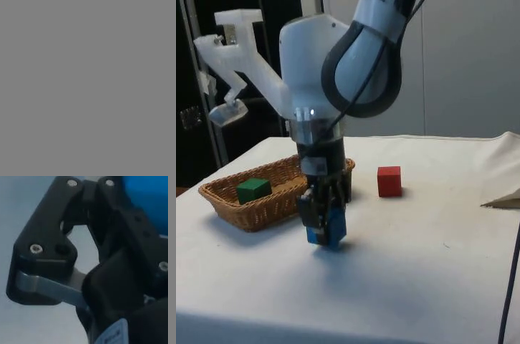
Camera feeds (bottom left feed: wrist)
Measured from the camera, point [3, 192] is 300 mm away.
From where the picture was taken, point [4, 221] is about 318 mm away.
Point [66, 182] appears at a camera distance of 202 mm.
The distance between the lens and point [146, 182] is 195 mm.
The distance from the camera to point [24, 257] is 156 mm.
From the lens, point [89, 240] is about 324 mm away.
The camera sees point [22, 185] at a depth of 294 mm.
